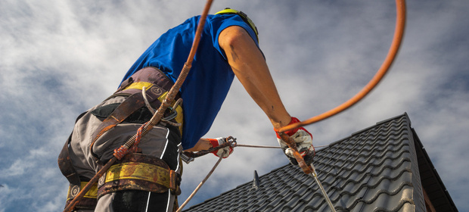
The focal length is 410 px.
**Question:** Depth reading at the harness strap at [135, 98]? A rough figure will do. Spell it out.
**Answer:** one hundred twenty-nine centimetres

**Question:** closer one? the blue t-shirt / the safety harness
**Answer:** the safety harness

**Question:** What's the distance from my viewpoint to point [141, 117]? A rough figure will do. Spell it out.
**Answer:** one hundred thirty centimetres

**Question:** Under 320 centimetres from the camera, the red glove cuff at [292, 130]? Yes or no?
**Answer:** yes

